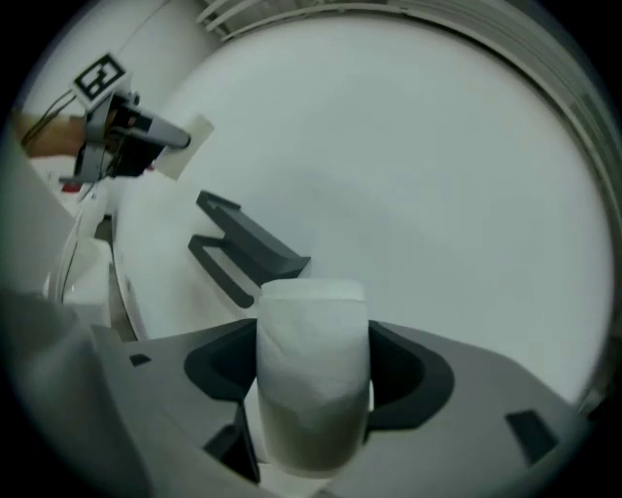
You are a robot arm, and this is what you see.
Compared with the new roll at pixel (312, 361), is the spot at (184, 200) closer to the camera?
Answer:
No.
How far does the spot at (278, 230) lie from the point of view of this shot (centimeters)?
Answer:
The camera is 25.8 cm from the spot at (278, 230).
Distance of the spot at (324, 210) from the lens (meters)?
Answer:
About 0.245 m from the camera.
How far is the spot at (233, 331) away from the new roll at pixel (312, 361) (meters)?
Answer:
0.041 m
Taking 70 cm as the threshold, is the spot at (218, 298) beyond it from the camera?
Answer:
No.
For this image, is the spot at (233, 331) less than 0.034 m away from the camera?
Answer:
No.
